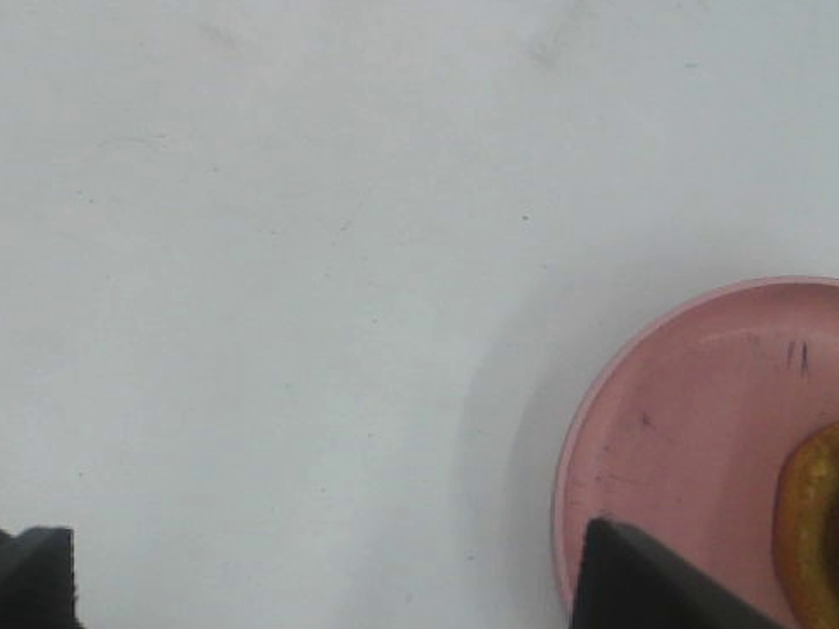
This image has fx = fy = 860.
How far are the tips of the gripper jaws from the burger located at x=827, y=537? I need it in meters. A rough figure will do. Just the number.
0.27
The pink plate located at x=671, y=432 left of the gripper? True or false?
False
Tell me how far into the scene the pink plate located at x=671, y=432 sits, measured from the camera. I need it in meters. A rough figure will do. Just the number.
0.35
